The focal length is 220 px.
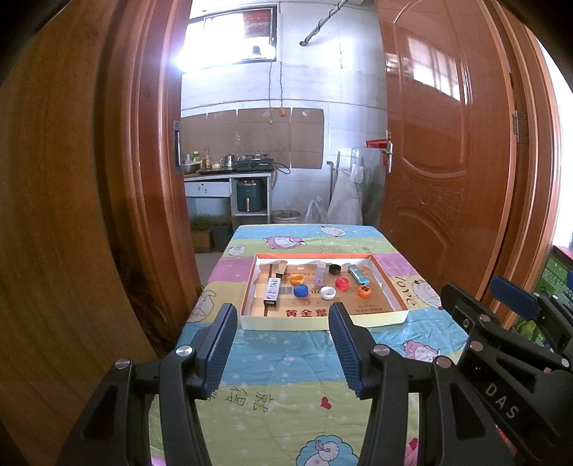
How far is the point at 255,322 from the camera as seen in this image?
346mm

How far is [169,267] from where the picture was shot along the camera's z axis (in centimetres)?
33.4

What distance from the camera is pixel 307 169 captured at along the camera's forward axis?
7.082 ft

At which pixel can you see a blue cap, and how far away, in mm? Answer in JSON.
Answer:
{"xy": [301, 290], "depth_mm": 435}

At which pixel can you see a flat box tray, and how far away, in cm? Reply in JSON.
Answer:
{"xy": [390, 286], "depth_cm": 42.2}

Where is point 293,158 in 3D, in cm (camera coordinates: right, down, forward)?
(8.7, -94.9, 211.8)

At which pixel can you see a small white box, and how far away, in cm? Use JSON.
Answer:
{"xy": [271, 292], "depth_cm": 43.0}

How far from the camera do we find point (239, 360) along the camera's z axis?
0.294 meters

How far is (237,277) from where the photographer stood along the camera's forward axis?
0.501 meters

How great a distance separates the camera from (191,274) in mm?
401

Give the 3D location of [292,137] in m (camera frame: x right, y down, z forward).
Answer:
(0.080, -1.155, 2.033)

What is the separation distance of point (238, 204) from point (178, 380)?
1.963 metres

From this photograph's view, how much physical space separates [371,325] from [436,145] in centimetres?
77.0

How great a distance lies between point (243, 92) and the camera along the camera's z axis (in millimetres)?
1825

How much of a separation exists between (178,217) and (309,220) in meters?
1.256

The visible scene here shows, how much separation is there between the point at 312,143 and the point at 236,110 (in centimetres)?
87.0

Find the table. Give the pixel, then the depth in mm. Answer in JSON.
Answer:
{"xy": [286, 358], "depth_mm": 304}

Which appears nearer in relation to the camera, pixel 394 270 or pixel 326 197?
pixel 394 270

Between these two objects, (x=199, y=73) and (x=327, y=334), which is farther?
(x=199, y=73)

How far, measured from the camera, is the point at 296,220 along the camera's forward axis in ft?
6.499

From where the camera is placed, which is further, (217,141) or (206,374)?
(217,141)
